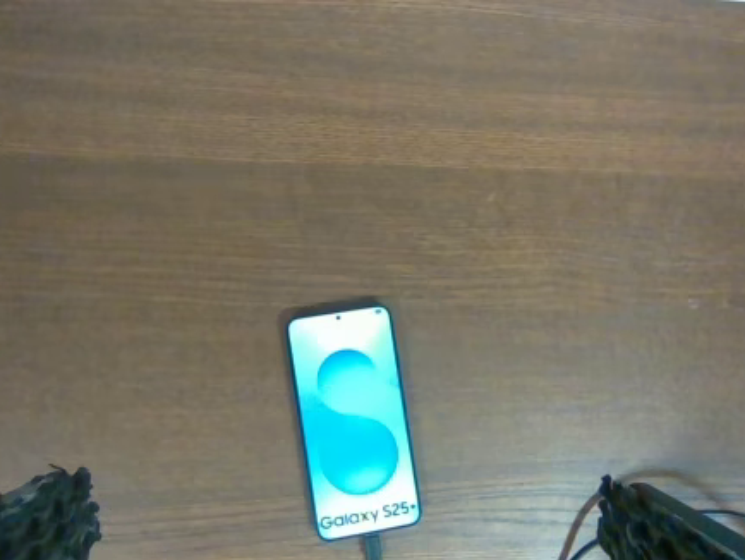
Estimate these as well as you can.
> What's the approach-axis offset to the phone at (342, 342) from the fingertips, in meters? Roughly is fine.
Still 0.27 m.
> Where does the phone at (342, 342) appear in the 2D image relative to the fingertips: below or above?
The phone at (342, 342) appears above the fingertips in the 2D image.
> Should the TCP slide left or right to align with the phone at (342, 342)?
Hmm, left.
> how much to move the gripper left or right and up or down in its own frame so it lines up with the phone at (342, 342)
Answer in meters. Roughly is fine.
You'd move 0.01 m to the left and 0.12 m down.
